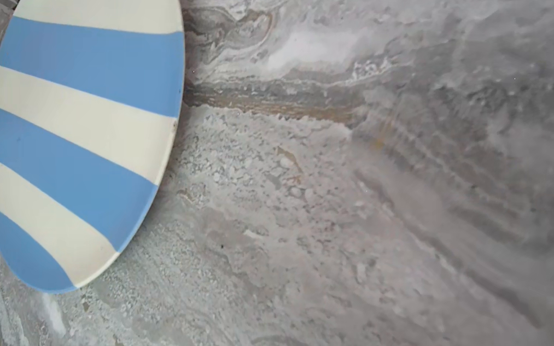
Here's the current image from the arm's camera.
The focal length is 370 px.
Prompt: What's the depth of point 10,330 in this frame?
Response: 21.6cm.

Prompt: From the camera, how far is the blue-white striped plate at pixel 80,104?
Response: 20.4cm.

Prompt: Of the two, point 86,81 and point 373,134, which is closest to the camera?
Response: Point 373,134.

Prompt: Find how much deeper point 342,262 is than point 527,284 in this image.
Response: 2.0cm.

Prompt: Looking at this photo, what's the depth of point 203,235?
Response: 15.6cm.

Prompt: Judging from the image, how far is the blue-white striped plate at pixel 80,104 from point 203,235?
Response: 11.7cm.

Prompt: Checking: how far is point 514,316 from my camera right now?
Response: 11.0cm.

Prompt: Point 373,134 to point 342,262, how far?
Response: 4.1cm.

